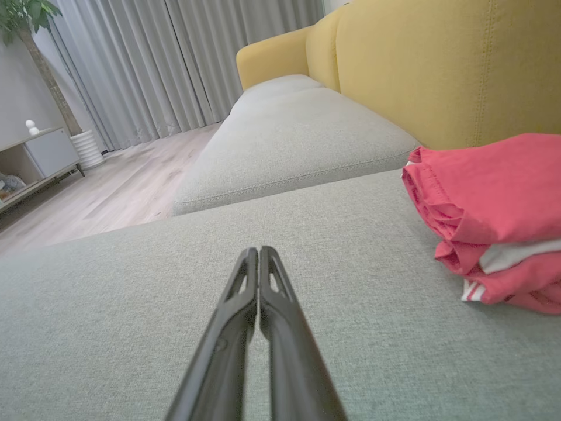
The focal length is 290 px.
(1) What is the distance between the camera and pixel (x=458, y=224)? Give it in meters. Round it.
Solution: 0.2 m.
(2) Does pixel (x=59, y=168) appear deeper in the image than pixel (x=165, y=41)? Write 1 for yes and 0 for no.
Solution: 0
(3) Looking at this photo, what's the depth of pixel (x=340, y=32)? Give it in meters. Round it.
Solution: 1.3 m.
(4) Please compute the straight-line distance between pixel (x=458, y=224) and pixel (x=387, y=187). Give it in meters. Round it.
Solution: 0.2 m.
